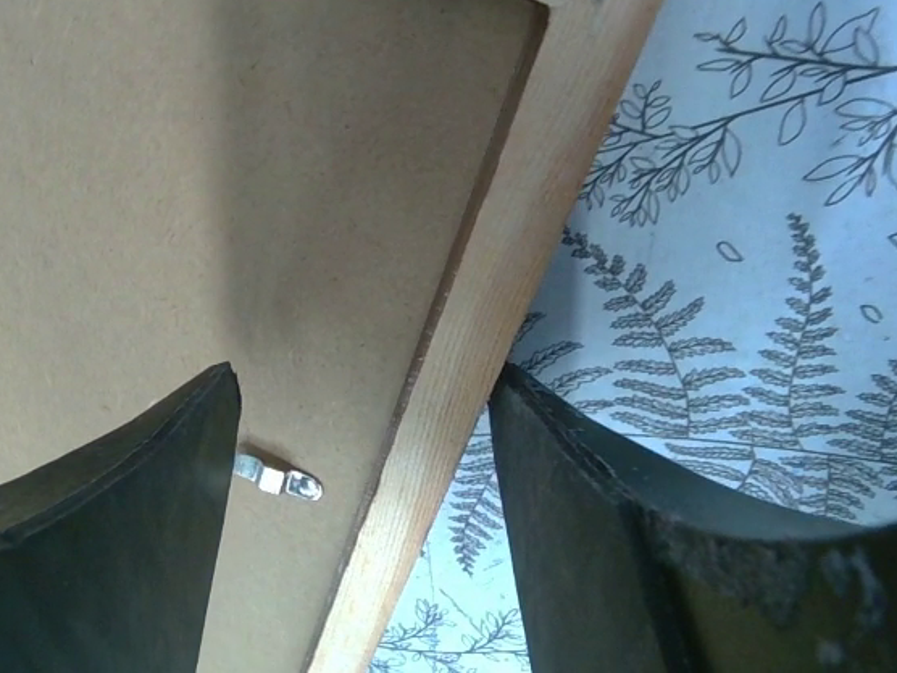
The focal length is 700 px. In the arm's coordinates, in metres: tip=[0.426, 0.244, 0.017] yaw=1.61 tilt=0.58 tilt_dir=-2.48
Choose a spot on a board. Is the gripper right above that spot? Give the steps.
Board: pixel (123, 141)
Spot straight below the gripper: (380, 353)
Offset right in the picture ≈ -0.059 m
Offset up in the picture ≈ 0.046 m
Picture right, in the arm's axes = (cos(yaw), sin(yaw)) = (cos(1.61), sin(1.61)) = (-0.039, 0.999)
Picture up, in the arm's axes = (-sin(yaw), cos(yaw)) = (-0.999, -0.039)
Move = offset right × picture right + offset up × picture up = -0.059 × (-0.039, 0.999) + 0.046 × (-0.999, -0.039) = (-0.044, -0.061) m
Target = tip + move = (0.426, 0.244) + (-0.044, -0.061) = (0.382, 0.183) m
Length of the move = √((-0.044)² + (-0.061)²) = 0.075 m
Lined up (within 0.02 m)? 0.075 ≥ 0.02, so no
